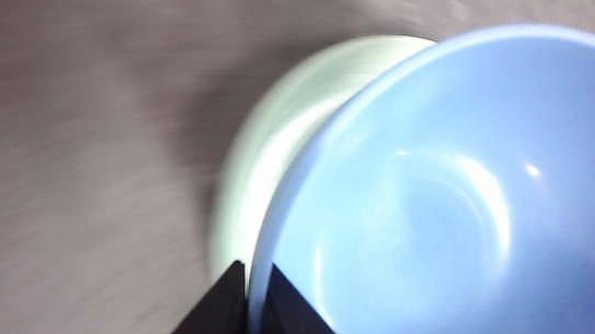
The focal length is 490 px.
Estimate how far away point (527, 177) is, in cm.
17.2
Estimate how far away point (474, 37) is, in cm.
12.4
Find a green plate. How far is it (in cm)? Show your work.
Position in the image: (287, 116)
Opposite edges: (209, 243), (374, 36)
Size in the image = √((374 - 209)² + (243 - 36)²) = 265 px
Real size ≈ 13.6 cm
Distance = focal length × real size / size in the image = 490 × 13.6 / 265 = 25.1 cm
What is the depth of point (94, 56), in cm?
23.6
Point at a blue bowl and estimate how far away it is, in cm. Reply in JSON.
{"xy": [431, 221], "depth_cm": 17.9}
